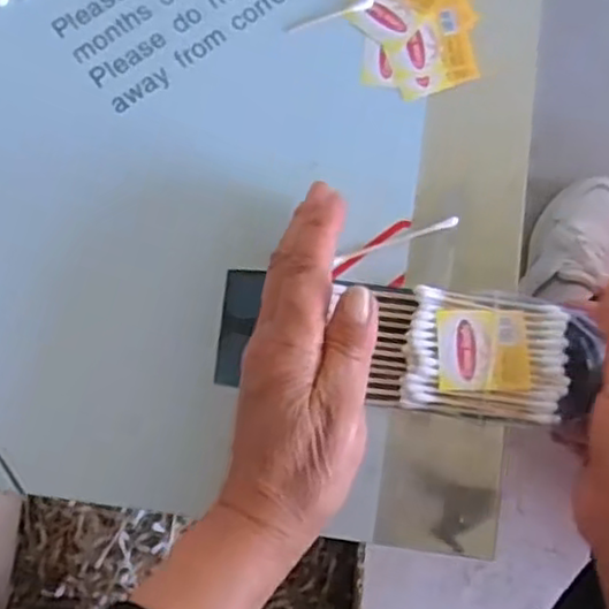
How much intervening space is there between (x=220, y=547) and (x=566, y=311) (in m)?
0.201

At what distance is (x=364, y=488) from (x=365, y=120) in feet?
0.632

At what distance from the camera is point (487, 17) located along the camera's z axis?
419 millimetres

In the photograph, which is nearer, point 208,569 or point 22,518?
point 208,569

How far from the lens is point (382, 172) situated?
41.7 centimetres

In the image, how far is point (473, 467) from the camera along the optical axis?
38.4 cm

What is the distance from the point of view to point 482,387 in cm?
37.1

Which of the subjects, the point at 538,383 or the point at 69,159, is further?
the point at 69,159

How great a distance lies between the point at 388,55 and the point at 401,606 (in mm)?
601

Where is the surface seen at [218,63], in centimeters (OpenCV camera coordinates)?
(-4.7, -13.1, 42.2)

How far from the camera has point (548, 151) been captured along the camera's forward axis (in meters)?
0.985

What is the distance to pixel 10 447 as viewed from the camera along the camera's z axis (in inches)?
15.19

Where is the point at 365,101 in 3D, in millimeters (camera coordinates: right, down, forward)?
(33, -109, 418)

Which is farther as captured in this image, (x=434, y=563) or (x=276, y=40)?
(x=434, y=563)

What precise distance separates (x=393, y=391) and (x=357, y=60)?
0.590 ft

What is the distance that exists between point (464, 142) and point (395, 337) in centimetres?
11.3

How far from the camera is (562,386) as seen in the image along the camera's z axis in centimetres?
37.3

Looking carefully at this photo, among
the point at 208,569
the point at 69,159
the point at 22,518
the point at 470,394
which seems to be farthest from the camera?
the point at 22,518

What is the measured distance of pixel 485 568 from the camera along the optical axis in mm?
805

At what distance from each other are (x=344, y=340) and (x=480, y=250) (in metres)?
0.111

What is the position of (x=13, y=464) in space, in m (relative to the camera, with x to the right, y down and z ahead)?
(-0.141, 0.077, 0.382)

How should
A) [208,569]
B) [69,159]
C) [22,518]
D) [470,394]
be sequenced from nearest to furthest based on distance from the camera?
[208,569] → [470,394] → [69,159] → [22,518]

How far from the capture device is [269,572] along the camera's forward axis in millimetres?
309
